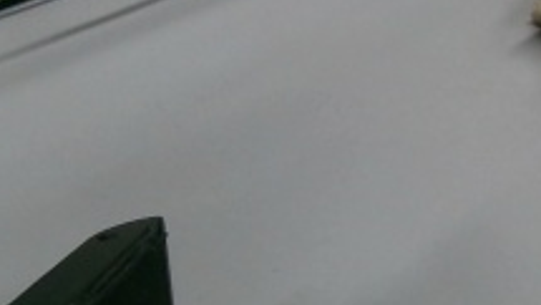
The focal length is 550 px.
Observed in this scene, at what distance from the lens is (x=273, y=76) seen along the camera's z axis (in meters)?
0.185

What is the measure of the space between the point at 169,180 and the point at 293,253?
42mm

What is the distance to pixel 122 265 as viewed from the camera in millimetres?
79

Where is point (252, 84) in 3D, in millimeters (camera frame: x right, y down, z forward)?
(-5, -22, 183)

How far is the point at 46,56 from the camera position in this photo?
0.194m

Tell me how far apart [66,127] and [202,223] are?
0.180 ft

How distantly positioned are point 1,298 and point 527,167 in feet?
0.485

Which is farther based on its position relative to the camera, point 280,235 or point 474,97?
point 474,97

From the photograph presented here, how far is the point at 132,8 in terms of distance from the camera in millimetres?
209

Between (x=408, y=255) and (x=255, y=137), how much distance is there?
0.193 ft

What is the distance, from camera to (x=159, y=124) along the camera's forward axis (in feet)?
0.570

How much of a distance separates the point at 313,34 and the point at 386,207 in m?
0.076

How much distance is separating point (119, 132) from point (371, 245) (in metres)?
0.083

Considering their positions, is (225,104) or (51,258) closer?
(51,258)

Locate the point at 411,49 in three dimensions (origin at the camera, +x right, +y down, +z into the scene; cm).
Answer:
(5.0, -3.6, 19.2)

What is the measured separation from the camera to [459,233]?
0.145 metres

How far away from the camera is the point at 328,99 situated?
178mm

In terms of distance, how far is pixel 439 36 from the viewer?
0.196 metres

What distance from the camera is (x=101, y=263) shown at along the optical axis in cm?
7.8

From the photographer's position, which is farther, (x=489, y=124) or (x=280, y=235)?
(x=489, y=124)

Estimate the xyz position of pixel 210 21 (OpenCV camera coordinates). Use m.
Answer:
(-0.020, -0.046, 0.203)
